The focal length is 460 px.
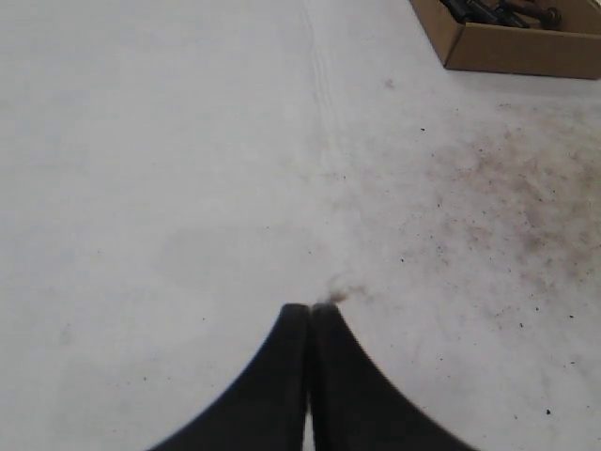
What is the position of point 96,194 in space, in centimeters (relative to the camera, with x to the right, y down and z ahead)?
(-11.0, -0.6, 25.1)

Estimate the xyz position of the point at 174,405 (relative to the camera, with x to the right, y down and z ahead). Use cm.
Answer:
(-5.1, 8.0, 18.7)

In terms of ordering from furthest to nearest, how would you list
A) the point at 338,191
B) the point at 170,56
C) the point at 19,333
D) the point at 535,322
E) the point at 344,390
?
the point at 170,56
the point at 338,191
the point at 535,322
the point at 19,333
the point at 344,390

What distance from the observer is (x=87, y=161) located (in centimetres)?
26.5

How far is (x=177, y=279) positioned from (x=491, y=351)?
0.509 feet

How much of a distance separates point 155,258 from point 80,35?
211 mm

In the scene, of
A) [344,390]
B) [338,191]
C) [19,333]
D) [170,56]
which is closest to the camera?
[344,390]

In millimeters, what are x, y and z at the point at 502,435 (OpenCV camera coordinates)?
(86, 98, 199)

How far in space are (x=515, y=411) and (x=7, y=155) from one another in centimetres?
28.8

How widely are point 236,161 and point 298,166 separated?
1.51 inches

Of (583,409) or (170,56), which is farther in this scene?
(170,56)

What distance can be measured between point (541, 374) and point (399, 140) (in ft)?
0.546

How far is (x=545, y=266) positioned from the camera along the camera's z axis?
26.6 cm

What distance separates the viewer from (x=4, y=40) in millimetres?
327

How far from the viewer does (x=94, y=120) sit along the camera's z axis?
11.34 inches

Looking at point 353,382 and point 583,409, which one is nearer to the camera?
point 353,382

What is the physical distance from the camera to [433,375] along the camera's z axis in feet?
0.696

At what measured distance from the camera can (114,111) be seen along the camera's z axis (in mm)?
296

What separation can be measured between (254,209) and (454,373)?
131 mm

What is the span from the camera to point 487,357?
0.222 m

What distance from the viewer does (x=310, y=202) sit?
0.270m

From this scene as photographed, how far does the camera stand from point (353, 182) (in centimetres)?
28.6

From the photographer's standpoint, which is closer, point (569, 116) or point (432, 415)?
point (432, 415)
